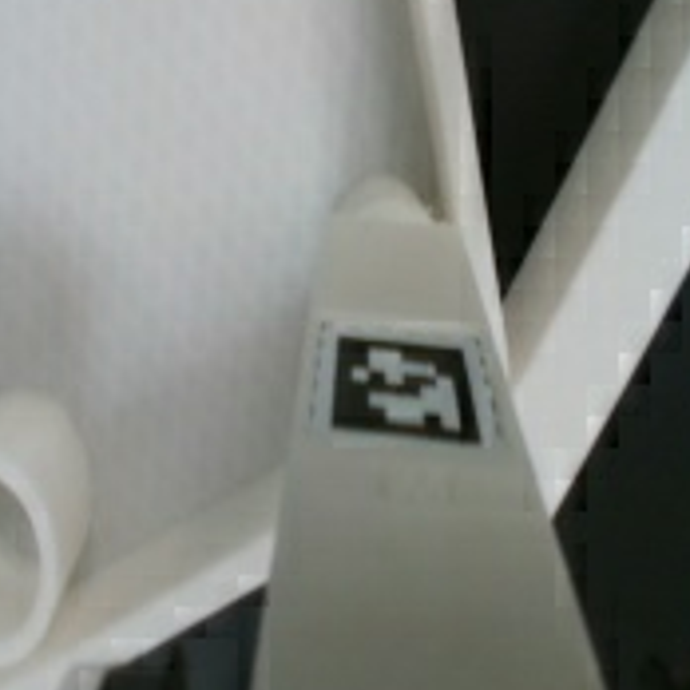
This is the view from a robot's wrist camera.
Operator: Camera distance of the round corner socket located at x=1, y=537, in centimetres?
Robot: 18.0 centimetres.
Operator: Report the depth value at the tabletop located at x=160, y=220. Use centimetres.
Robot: 16.9 centimetres.
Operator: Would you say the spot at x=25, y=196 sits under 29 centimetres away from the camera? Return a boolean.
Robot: True
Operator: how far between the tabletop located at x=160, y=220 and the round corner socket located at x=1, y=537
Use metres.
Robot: 0.069 metres.
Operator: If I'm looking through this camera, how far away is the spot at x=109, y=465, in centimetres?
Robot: 17.9 centimetres.
